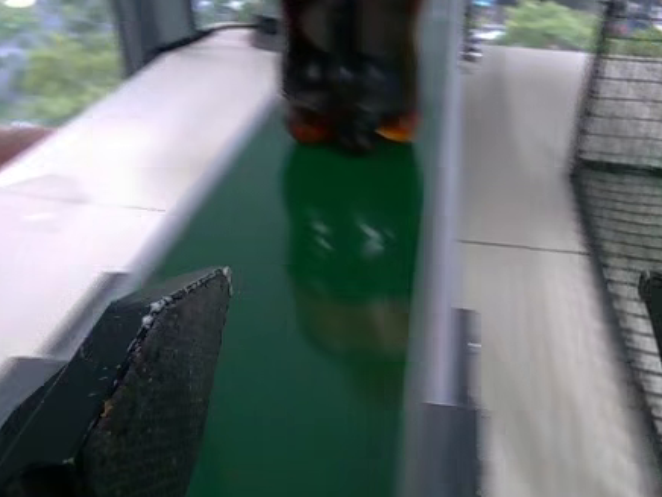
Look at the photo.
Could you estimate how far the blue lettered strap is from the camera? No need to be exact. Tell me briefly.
I don't see the blue lettered strap anywhere in the frame.
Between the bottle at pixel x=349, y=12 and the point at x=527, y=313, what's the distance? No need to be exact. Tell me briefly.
Around 15 centimeters.
